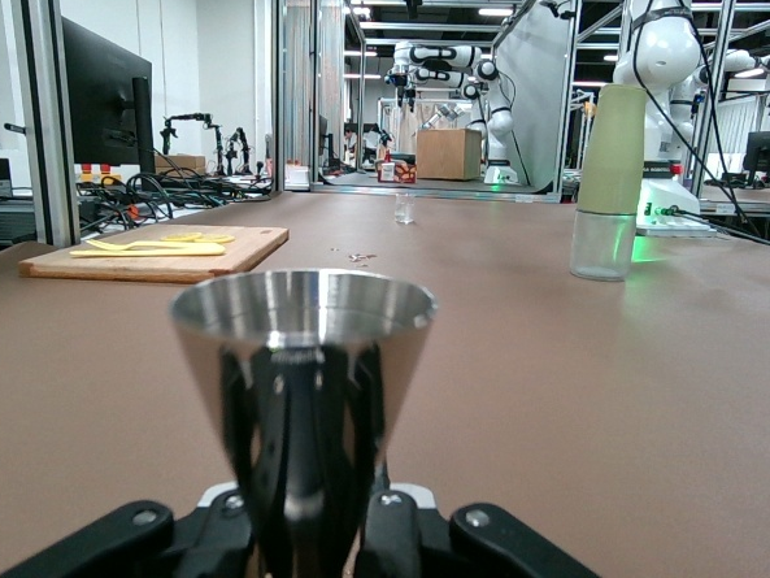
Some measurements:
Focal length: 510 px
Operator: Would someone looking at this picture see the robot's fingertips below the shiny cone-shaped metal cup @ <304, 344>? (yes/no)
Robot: Yes
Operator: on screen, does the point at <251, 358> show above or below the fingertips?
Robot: Above
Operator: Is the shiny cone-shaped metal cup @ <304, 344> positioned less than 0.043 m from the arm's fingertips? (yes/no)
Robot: No
